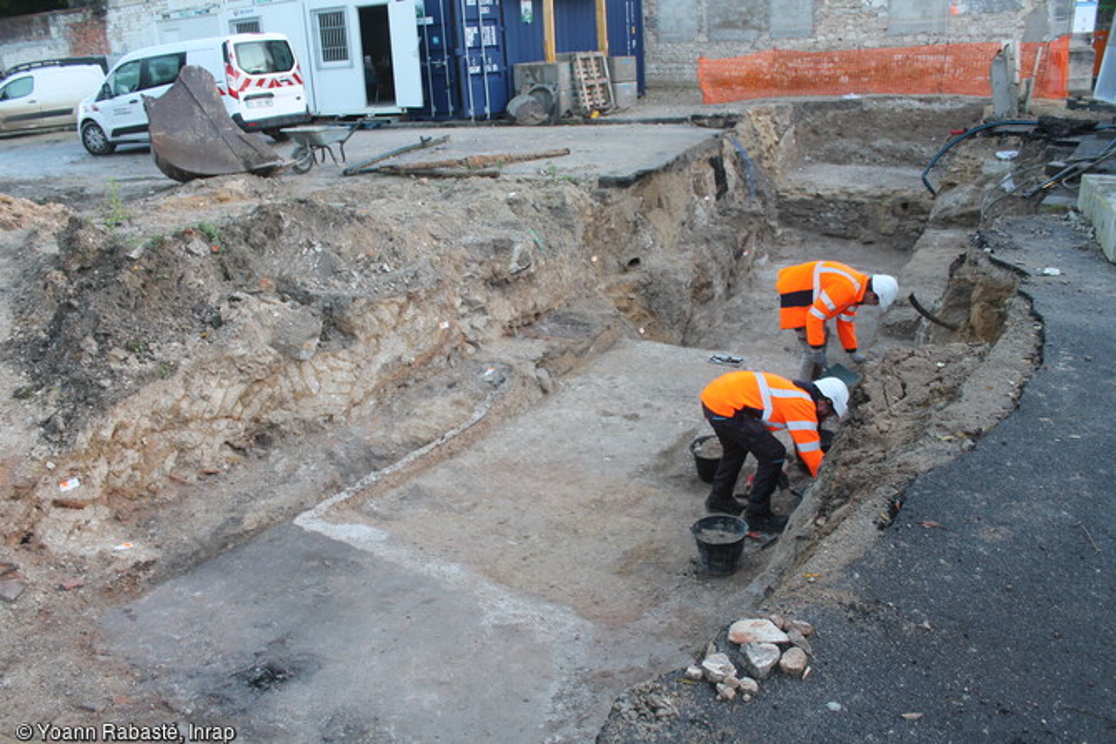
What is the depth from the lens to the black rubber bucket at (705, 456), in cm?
654.3
